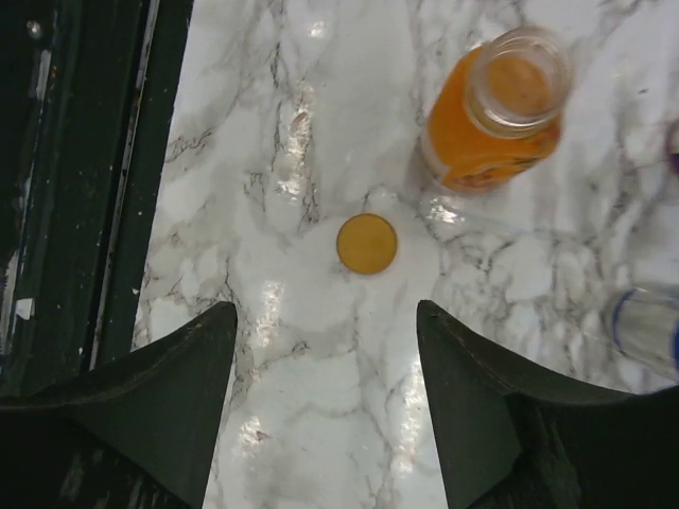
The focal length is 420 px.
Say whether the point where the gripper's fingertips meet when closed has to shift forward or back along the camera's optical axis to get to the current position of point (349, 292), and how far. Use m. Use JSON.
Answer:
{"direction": "forward", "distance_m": 0.132}

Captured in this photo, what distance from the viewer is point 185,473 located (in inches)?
3.88

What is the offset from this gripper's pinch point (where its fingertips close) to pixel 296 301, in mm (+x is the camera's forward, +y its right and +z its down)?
(137, -25, 11)

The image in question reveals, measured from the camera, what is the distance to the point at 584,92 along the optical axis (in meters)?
0.260

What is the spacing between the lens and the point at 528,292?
26.7 centimetres

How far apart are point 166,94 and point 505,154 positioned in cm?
23.8

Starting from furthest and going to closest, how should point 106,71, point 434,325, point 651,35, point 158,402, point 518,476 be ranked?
point 106,71 > point 651,35 > point 434,325 > point 158,402 > point 518,476

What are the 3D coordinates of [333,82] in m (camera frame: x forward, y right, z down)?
(0.279, -0.006, -0.117)

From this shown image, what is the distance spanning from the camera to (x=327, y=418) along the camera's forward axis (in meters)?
0.286

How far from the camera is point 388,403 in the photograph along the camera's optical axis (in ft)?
0.919

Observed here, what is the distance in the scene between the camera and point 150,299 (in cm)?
29.9

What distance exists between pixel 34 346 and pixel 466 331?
33.8cm

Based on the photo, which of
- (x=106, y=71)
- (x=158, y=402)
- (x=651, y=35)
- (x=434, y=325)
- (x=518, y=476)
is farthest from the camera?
(x=106, y=71)

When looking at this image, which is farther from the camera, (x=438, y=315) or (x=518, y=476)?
(x=438, y=315)

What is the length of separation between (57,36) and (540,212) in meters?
0.361

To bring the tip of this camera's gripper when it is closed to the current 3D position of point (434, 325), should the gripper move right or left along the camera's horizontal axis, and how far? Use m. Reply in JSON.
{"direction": "right", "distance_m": 0.032}

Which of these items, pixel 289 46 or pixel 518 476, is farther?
pixel 289 46

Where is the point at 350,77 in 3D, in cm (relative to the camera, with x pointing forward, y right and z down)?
(27.8, 0.6, -12.0)

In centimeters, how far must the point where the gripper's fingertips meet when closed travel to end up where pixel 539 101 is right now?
11.8

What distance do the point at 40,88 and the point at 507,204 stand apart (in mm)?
342

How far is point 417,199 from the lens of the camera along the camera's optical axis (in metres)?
0.274

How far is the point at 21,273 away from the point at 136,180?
114 millimetres

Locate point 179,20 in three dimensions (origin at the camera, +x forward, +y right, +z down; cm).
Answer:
(29.3, -11.6, -16.8)

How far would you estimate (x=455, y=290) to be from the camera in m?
0.273

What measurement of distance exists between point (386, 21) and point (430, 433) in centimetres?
27.5

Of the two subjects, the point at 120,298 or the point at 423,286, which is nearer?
the point at 423,286

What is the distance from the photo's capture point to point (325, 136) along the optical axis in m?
0.281
